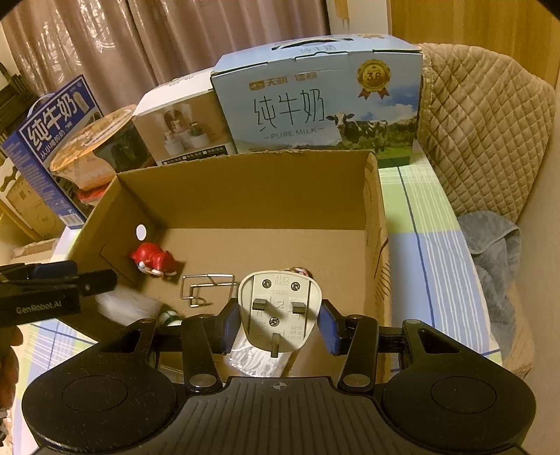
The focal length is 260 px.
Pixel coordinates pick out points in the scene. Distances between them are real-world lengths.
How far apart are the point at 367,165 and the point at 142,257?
0.998 feet

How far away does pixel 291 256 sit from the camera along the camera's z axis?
336 millimetres

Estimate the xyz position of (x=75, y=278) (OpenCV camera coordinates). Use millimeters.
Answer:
(-149, 26, 147)

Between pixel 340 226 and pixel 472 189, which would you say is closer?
pixel 340 226

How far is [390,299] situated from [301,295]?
59 millimetres

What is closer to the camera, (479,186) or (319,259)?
(319,259)

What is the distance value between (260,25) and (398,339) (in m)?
1.29

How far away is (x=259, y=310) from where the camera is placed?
134 millimetres

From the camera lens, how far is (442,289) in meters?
0.27

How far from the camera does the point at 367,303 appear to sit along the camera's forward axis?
25.5 cm

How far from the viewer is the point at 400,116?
0.32m

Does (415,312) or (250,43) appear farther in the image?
(250,43)

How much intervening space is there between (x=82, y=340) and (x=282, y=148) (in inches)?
17.30

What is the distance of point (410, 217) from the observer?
1.100 ft

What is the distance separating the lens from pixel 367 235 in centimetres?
29.4

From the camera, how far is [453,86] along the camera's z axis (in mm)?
338

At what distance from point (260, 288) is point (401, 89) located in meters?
0.32

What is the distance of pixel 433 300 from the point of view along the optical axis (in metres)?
0.26

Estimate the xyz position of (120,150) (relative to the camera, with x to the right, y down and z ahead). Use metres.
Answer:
(-0.245, -0.142, 0.332)

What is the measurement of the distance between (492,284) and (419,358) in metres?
0.61

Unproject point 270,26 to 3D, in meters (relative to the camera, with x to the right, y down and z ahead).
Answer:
(-0.042, -0.967, 0.875)

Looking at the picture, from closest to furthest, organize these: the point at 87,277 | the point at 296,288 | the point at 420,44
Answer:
the point at 296,288, the point at 87,277, the point at 420,44

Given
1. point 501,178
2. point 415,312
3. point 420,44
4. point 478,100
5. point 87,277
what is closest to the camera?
point 87,277
